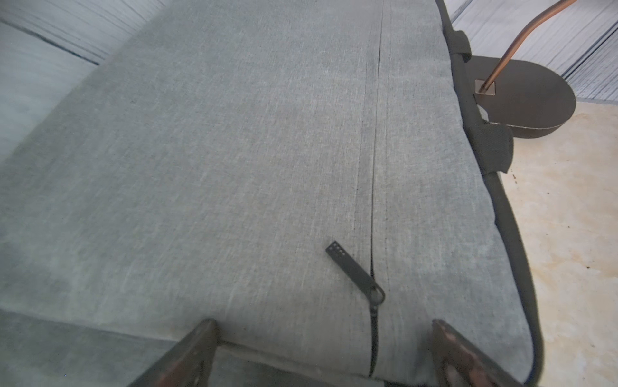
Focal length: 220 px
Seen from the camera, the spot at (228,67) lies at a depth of 175 millimetres.
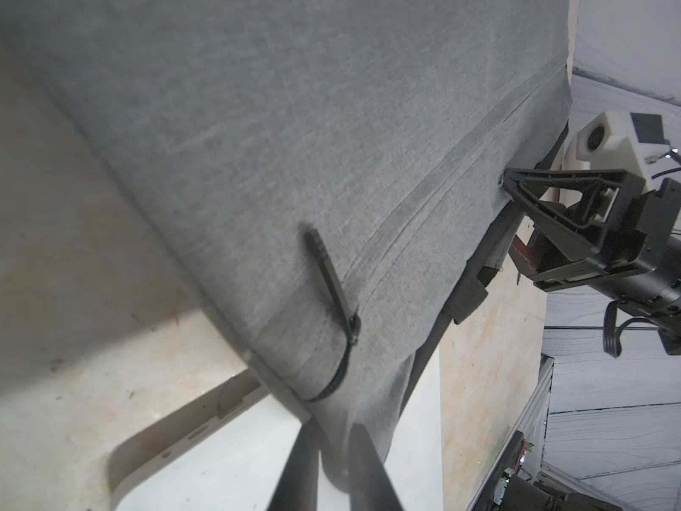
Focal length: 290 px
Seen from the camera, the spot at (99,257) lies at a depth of 87 millimetres.
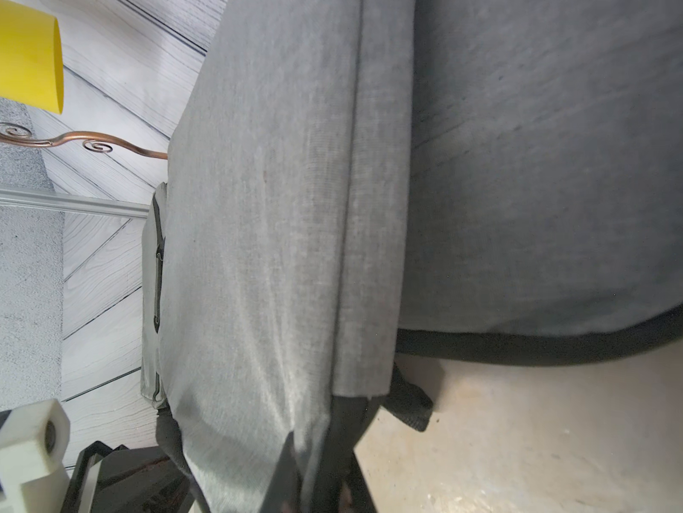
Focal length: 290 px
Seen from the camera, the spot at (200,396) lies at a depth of 182 millimetres.
